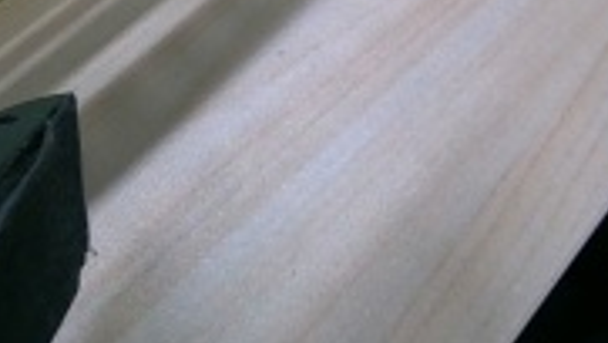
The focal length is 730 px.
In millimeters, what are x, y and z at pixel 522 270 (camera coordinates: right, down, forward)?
(37, 16, 126)

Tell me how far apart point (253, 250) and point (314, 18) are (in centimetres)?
4.8

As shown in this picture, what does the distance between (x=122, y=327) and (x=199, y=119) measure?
3.8cm

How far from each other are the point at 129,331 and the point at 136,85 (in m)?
0.04

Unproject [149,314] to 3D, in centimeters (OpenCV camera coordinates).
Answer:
(-2.5, 2.2, 11.8)

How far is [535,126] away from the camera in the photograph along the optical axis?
137 mm

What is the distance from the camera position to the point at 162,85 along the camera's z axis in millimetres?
134

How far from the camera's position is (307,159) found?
0.13m

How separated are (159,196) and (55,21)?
0.04 m

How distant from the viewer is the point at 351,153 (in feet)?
0.43

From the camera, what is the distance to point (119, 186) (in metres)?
0.13

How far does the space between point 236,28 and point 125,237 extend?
0.04 m

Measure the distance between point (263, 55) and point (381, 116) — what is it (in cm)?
2.5

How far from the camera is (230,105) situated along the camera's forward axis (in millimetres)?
133

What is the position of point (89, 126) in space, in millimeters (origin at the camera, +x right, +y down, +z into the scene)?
(-39, -8, 130)

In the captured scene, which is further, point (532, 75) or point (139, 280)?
point (532, 75)

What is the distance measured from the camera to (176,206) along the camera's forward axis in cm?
12.5

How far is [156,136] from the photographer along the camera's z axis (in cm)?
13.0

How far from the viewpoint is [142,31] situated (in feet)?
0.45
